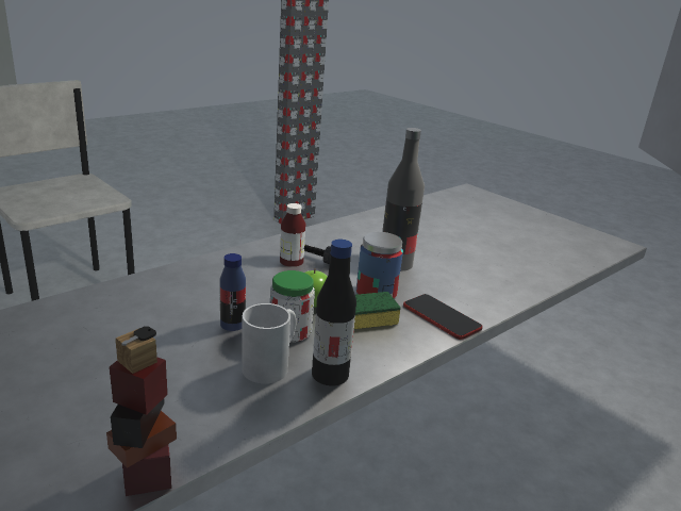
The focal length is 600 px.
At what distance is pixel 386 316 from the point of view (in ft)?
3.618

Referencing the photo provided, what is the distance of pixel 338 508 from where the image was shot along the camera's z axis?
5.387 ft

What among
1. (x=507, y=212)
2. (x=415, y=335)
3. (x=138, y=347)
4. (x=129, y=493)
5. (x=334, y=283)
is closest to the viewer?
(x=138, y=347)

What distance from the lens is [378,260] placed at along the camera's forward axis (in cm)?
114.2

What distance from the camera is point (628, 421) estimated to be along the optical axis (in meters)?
2.088

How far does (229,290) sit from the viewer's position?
3.343 ft

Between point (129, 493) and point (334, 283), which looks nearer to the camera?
point (129, 493)

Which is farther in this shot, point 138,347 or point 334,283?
point 334,283

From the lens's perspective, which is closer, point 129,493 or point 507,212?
point 129,493

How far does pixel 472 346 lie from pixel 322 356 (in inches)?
13.07

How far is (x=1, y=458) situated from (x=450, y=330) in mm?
734

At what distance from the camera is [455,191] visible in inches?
71.96

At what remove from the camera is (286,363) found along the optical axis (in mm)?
946

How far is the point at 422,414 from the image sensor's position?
2021 mm

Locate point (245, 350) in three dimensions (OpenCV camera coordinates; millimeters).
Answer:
(-147, 147, 922)

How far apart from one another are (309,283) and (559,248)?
0.761 meters

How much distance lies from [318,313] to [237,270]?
19.1 centimetres

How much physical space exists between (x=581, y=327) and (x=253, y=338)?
81.83 inches

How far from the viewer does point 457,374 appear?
2.242 m

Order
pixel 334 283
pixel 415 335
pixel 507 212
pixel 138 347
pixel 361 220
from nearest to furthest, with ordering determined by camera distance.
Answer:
pixel 138 347
pixel 334 283
pixel 415 335
pixel 361 220
pixel 507 212

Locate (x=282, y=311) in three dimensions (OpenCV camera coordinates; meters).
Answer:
(-0.092, 0.088, 0.947)

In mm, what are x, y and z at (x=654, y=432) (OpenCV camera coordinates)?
(1032, 583, 2047)

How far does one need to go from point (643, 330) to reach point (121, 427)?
2.498m
